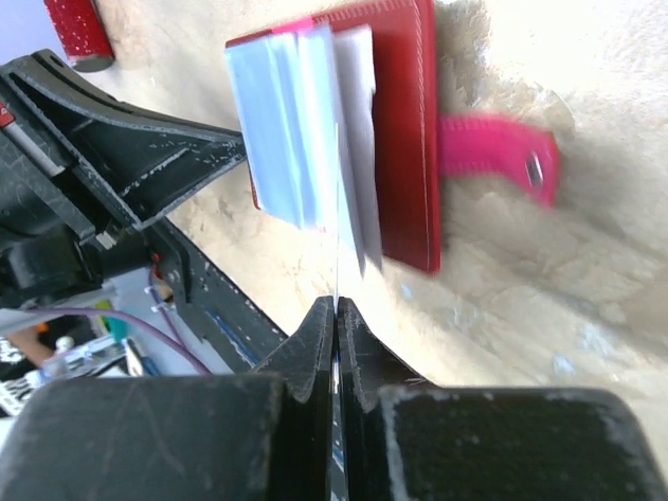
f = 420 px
- What depth would a depth sensor at the camera report for the spot at <270, 208> (inches)? Round it. Leave out the unit.
= 9
- Is the spot at <19, 303> farther from the camera than the spot at <21, 16>, or is it the other way around?
= spot at <21, 16>
- Say the depth of the spot at <534, 351>. Report lengths in inches. Round it. Leave out the unit.
= 6
- depth of the spot at <176, 242> relative to the spot at <437, 442>, how much more
Report lengths in inches. Round it. Leave out the unit.
= 16
- Guess how far the spot at <591, 51> is from the lens. Report lengths in inches. Round it. Leave out the unit.
= 5
